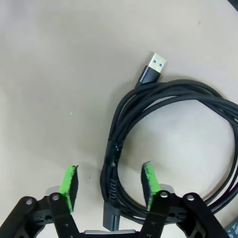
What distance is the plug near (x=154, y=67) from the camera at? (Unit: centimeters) Its depth is about 14.0 cm.
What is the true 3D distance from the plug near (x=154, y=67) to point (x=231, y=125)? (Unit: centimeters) approx 9.9 cm
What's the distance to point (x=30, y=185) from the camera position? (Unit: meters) That's 0.171 m.
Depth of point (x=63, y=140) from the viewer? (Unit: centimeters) Close to 15.7 cm.
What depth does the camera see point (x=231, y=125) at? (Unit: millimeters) It's about 158 mm away.
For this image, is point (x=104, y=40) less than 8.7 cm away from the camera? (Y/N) N
